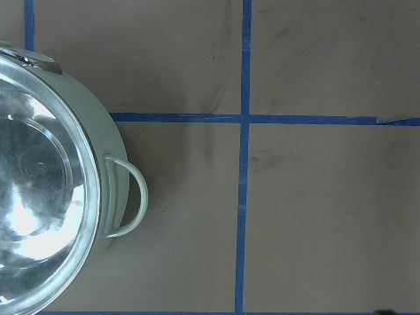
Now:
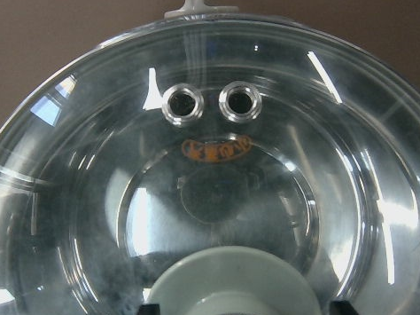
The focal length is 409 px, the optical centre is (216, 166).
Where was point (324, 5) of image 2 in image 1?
[106, 50]
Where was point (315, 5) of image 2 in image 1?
[100, 49]
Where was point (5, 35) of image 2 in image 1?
out of view
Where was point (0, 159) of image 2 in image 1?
out of view
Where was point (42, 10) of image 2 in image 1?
out of view
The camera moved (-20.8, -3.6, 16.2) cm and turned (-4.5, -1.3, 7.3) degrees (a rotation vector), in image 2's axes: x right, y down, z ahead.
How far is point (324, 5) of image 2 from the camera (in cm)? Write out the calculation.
Same point in image 1: (106, 50)
Lens distortion: small
With the camera's turn undone = (106, 50) rotated by (4.5, 1.3, -7.3) degrees = (97, 30)
Parallax in x = 97 - 324 = -227 px
Pixels from centre = 97 - 216 = -119 px
Depth = (focal length * move right - pixels from centre * move ahead) / parallax = (409 * (-20.8) - (-119) * 16.2) / (-227) = (-8507.2 - (-1927.8)) / (-227) = -6579.4 / (-227) = 29.0 cm
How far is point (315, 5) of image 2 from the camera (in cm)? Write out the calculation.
Same point in image 1: (100, 49)
Lens distortion: small
With the camera's turn undone = (100, 49) rotated by (4.5, 1.3, -7.3) degrees = (91, 30)
Parallax in x = 91 - 315 = -224 px
Pixels from centre = 91 - 216 = -125 px
Depth = (focal length * move right - pixels from centre * move ahead) / parallax = (409 * (-20.8) - (-125) * 16.2) / (-224) = (-8507.2 - (-2025)) / (-224) = -6482.2 / (-224) = 28.9 cm
